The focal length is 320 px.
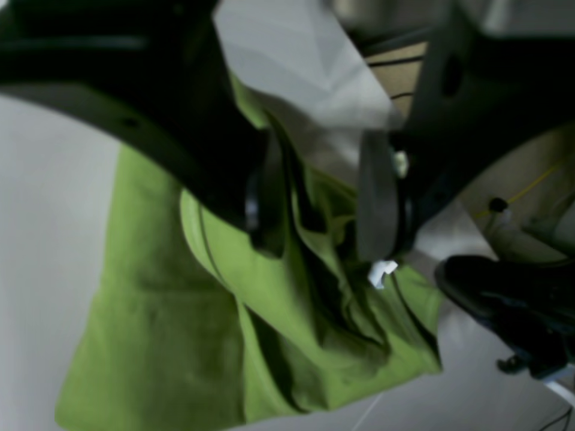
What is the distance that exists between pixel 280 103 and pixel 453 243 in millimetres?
220

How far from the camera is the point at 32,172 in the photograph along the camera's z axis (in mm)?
172

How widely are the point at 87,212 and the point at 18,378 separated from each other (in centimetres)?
10.3

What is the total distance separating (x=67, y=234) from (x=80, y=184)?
1.11 inches

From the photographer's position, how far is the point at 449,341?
33.9cm

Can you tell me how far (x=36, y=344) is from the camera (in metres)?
0.193

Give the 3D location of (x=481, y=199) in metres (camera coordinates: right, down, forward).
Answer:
(0.858, -0.073, 1.339)

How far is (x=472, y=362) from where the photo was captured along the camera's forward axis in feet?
1.207

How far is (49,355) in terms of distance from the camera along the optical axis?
0.197 meters

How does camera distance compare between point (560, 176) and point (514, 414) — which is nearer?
point (514, 414)

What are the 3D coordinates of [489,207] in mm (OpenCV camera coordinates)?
(907, -37, 1360)

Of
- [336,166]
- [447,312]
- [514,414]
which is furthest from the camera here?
[514,414]

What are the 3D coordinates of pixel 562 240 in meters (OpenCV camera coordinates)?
(0.849, 0.077, 0.918)

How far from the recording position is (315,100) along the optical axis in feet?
0.698

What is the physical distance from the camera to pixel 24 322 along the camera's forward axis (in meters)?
0.188

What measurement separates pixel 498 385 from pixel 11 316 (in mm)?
513

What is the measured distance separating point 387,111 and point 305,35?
79mm

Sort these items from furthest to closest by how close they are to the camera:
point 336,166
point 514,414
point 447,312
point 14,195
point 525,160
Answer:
point 525,160 > point 514,414 > point 447,312 > point 336,166 > point 14,195

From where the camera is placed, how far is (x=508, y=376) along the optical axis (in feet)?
1.368

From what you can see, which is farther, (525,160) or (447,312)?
(525,160)

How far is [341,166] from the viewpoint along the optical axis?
233 mm

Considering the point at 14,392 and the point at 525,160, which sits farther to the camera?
the point at 525,160
